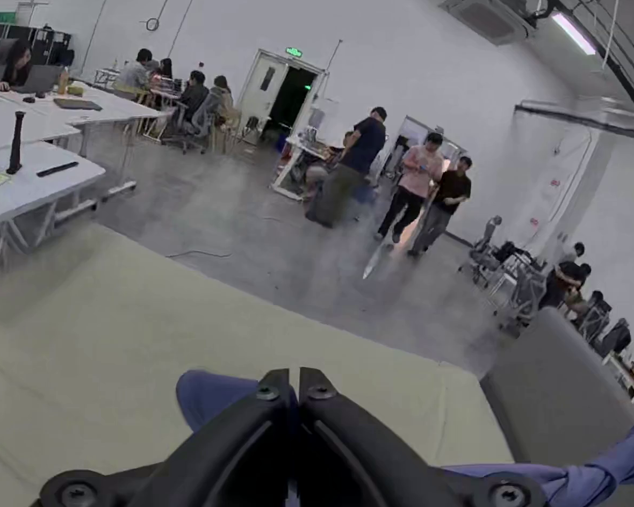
> How much distance lies between point 255,128 and point 172,144, point to point in meters? Just the number.
2.5
> I'd like the distance from the camera to point 181,45. (in meters) Just the number.
5.3
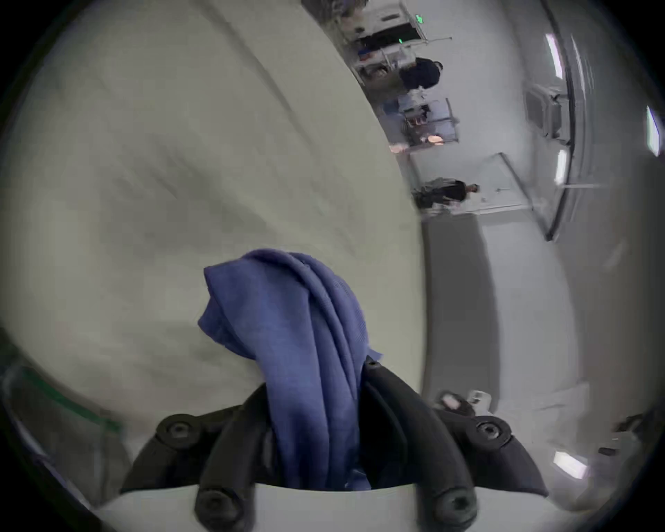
> How much distance lies between point 411,283 and point 221,136, point to point in meters? Just the number.
1.0
> I'd like the distance from the camera to point 348,132. (in meters) Just the number.
0.6
